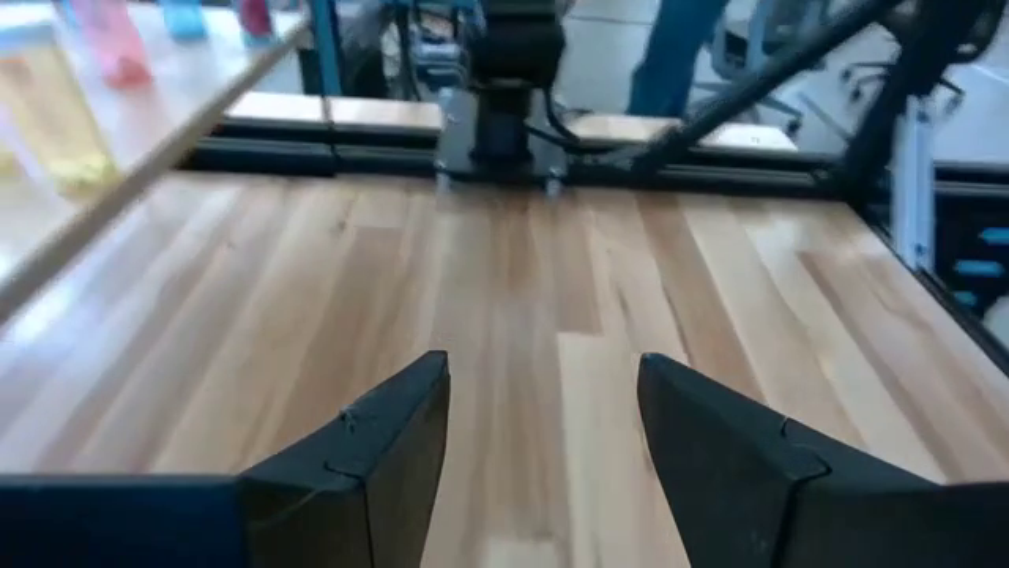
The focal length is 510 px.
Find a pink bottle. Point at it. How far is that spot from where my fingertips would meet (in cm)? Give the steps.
Where the fingertips would meet: pixel (555, 377), depth ~ 11.0 cm
Pink bottle: pixel (111, 33), depth ~ 27.0 cm
Ahead = object depth - fingertip depth = 27.0 - 11.0 = 16.0 cm
Right of the fingertips ~ -22.2 cm
Down from the fingertips ~ -15.5 cm
Total distance = sqrt(ahead**2 + right**2 + down**2) = sqrt(16.0**2 + (-22.2)**2 + (-15.5)**2) = 31.4 cm
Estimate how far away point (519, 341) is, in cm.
34.4
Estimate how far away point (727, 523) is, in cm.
7.4
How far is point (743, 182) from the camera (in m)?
0.498
